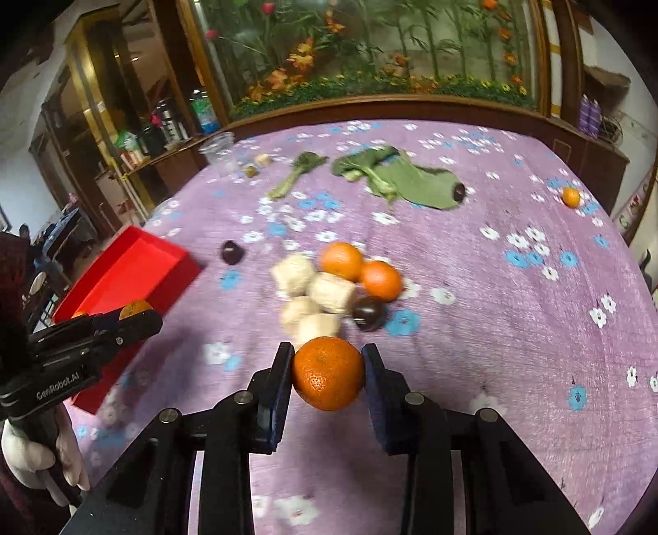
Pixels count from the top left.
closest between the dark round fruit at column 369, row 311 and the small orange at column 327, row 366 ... the small orange
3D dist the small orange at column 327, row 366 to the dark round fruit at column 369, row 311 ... 7.7 centimetres
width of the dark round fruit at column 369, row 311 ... 2.4 centimetres
